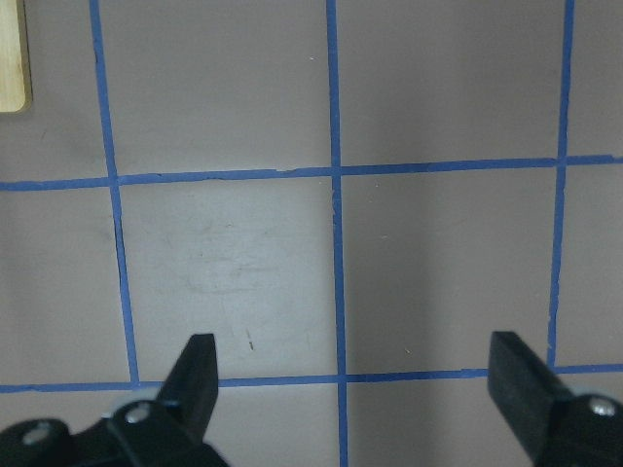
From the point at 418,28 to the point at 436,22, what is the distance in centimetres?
2.0

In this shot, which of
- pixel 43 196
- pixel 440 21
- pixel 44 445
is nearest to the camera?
pixel 44 445

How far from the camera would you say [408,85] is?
481 mm

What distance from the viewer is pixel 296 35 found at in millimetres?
473

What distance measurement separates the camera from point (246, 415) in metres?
0.544

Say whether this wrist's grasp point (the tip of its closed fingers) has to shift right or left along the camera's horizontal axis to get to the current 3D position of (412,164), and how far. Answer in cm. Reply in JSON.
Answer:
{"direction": "right", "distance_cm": 8.9}

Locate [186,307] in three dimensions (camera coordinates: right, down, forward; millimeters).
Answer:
(-153, 87, 523)

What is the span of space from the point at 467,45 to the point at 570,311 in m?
0.319

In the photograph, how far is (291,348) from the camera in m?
0.530

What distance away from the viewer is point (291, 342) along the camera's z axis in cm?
52.9

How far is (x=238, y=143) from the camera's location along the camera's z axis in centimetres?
49.2

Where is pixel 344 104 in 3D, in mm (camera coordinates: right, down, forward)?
(26, -136, 484)

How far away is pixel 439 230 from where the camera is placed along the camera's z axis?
506 mm

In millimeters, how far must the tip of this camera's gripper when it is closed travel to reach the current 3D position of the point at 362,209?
351

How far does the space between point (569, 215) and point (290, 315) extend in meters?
0.331

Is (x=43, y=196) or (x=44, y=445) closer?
(x=44, y=445)

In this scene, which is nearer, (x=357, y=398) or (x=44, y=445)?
(x=44, y=445)

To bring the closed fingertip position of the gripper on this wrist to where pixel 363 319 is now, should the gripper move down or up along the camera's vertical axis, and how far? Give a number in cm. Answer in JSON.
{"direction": "down", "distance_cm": 6.2}

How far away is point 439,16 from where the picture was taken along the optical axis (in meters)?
0.469

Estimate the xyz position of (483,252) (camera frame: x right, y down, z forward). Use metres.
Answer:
(0.183, 0.023, 0.510)

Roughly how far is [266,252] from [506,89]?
31.2 centimetres

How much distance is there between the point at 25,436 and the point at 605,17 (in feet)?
1.906

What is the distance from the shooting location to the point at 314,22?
0.471 m

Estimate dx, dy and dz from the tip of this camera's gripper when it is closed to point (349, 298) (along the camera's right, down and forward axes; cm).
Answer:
(2.3, 3.7, 36.0)

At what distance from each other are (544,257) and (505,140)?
0.139 meters

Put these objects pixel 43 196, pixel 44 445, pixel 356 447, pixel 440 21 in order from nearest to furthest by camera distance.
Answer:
pixel 44 445 → pixel 440 21 → pixel 43 196 → pixel 356 447
